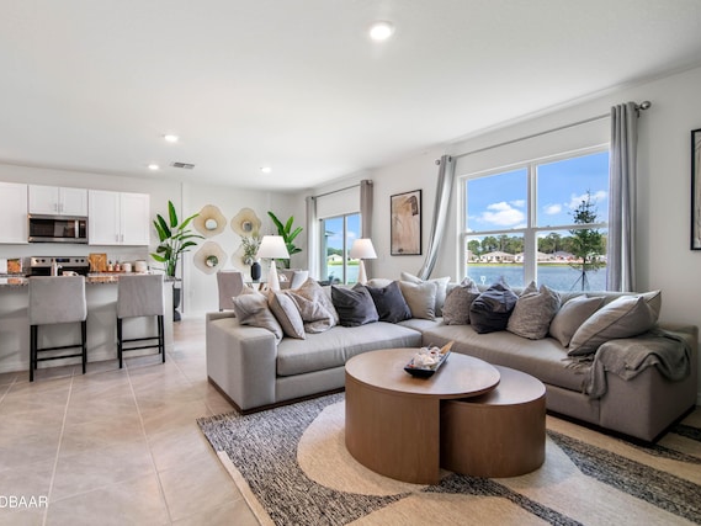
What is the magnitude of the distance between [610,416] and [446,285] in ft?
7.06

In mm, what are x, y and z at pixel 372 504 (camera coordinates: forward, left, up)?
(1710, -101, -1113)

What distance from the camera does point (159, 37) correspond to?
2391 mm

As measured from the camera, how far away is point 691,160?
2.92 meters

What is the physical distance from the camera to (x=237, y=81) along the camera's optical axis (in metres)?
3.02

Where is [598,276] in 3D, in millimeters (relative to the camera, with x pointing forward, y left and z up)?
(3614, -2380, -129)

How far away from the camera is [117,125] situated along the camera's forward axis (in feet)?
13.1

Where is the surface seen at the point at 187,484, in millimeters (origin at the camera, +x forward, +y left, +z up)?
(1885, 837, -1139)

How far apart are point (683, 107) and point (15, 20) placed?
4.72 meters

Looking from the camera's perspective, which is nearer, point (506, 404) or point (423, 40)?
point (506, 404)

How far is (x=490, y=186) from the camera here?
4550 millimetres

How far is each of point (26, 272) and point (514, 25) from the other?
722cm

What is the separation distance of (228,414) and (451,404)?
164cm

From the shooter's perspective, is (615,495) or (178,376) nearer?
(615,495)

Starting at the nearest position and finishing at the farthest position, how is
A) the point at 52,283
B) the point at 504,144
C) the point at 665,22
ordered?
the point at 665,22, the point at 52,283, the point at 504,144

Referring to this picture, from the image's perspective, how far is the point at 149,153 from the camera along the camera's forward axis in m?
5.09

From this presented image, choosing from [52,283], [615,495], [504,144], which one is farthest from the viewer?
[504,144]

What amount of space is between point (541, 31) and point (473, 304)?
212cm

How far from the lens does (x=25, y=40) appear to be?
2.38m

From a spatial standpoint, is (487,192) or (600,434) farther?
(487,192)

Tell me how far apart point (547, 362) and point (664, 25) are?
2284 mm

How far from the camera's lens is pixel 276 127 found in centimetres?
412

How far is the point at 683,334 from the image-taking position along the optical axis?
267cm
